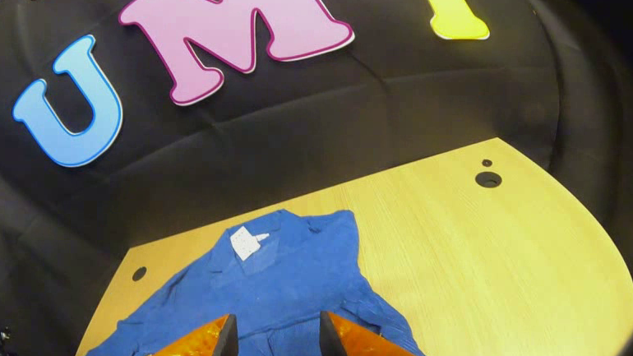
- nearer to lens (point (400, 228) / point (373, 190)): Point (400, 228).
- point (103, 110) depth estimate: 16.8 inches.
- 3D distance between point (373, 190) and point (298, 48): 14.2 inches.
- measured depth of point (362, 201): 21.4 inches.
- point (298, 48) observed depth: 16.7 inches.
- point (76, 214) distance to camera: 22.1 inches.
- point (320, 270) distance from viewpoint: 15.8 inches.
